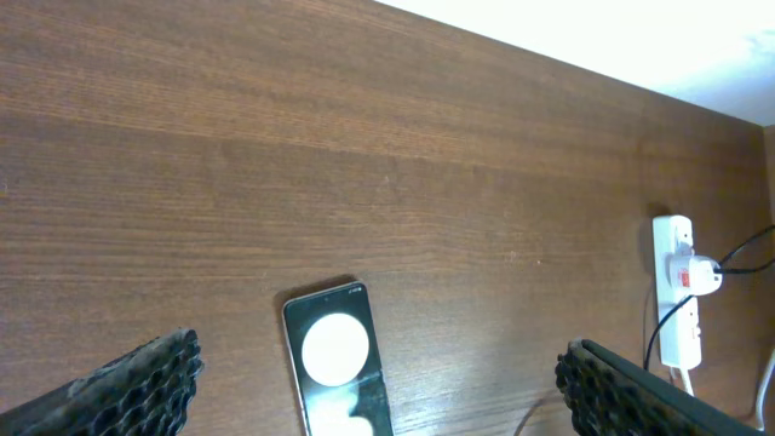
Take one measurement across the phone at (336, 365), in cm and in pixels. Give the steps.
Actual size ≈ 7.1 cm
Edges: (295, 374), (379, 357)
Size in the image = √((379 − 295)² + (374 − 357)²) = 86 px
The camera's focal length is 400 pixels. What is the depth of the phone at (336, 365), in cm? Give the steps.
Depth = focal length × actual size / size in the image = 400 × 7.1 / 86 = 33.0 cm
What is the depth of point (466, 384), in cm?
38.0
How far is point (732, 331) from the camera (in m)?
0.63
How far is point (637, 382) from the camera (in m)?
0.07
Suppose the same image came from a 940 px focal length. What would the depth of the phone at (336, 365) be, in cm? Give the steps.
Depth = focal length × actual size / size in the image = 940 × 7.1 / 86 = 77.6 cm
